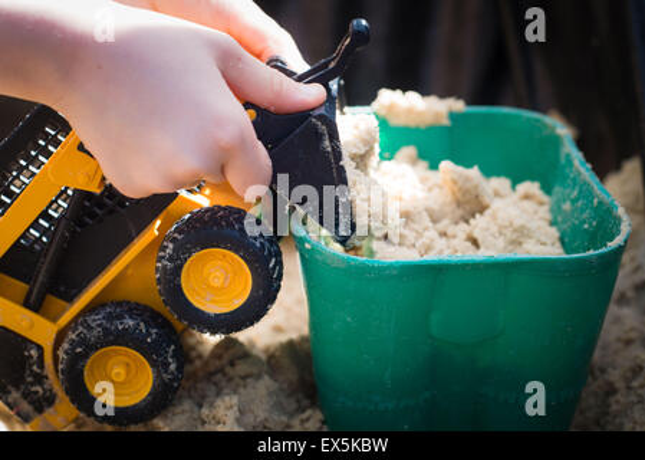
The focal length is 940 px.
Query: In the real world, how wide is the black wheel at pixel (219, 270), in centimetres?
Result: Approx. 5.9 centimetres.
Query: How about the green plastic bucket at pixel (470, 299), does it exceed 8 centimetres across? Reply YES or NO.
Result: YES.
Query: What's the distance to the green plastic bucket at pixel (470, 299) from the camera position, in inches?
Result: Approx. 17.8 inches.
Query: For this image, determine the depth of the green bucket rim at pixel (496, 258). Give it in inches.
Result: Approx. 17.2 inches.
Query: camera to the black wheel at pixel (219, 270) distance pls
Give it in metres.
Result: Approx. 0.436 metres.
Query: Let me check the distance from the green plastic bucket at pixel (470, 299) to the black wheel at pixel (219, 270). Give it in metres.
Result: Approx. 0.121 metres.
